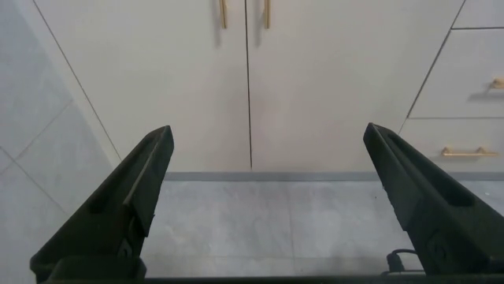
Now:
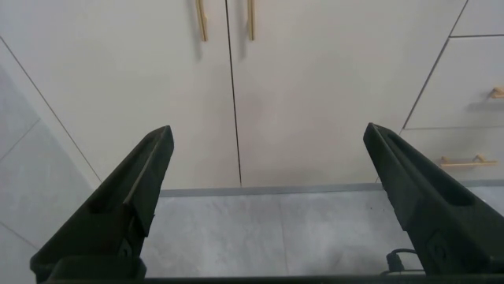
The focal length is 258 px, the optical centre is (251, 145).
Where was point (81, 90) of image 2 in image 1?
[111, 73]
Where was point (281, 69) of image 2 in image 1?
[293, 56]
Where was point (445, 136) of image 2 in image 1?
[448, 126]
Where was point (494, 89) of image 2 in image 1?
[495, 80]
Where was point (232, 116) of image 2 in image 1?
[246, 101]
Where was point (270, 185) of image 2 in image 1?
[279, 171]
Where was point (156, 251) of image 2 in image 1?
[169, 227]
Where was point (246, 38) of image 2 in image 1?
[261, 27]
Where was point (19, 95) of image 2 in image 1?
[56, 77]
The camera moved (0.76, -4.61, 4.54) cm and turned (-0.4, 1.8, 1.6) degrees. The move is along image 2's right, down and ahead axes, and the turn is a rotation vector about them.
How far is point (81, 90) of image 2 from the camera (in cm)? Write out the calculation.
Match in image 1: (111, 73)
Lens distortion: small
Corrected for the turn = (111, 73) rotated by (0.4, -1.8, -1.6) degrees = (98, 74)
Shift in x = 98 - 81 = 17 px
Pixels from centre = 98 - 251 = -153 px
Depth = (focal length * move right - pixels from centre * move ahead) / shift = (258 * 0.76 - (-153) * 4.54) / 17 = (196.08 - (-694.62)) / 17 = 890.7 / 17 = 52.4 cm
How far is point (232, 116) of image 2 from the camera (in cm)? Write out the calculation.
Match in image 1: (246, 101)
Lens distortion: small
Corrected for the turn = (246, 101) rotated by (0.4, -1.8, -1.6) degrees = (237, 99)
Shift in y = 99 - 116 = -17 px
Pixels from centre = 99 - 145 = -46 px
Depth = (focal length * move down - pixels from centre * move ahead) / shift = (258 * (-4.61) - (-46) * 4.54) / (-17) = (-1189.38 - (-208.84)) / (-17) = -980.54 / (-17) = 57.7 cm
